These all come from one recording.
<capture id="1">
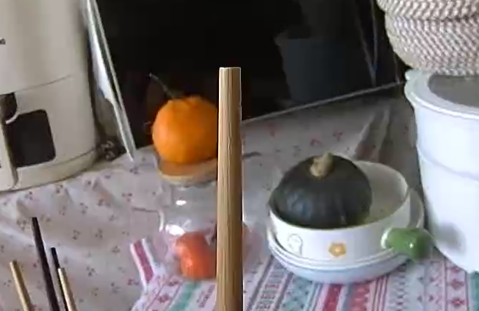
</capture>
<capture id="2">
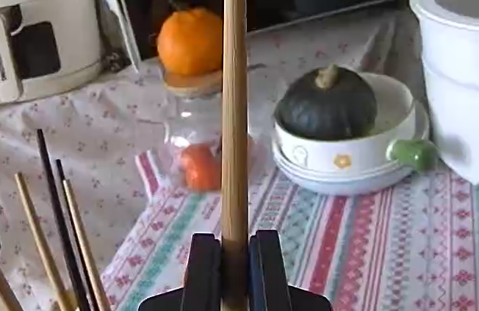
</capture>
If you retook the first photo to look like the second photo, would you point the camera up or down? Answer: Down
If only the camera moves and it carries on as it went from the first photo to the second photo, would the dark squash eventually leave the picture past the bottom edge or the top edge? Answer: The top edge
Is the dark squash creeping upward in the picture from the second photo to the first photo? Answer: No
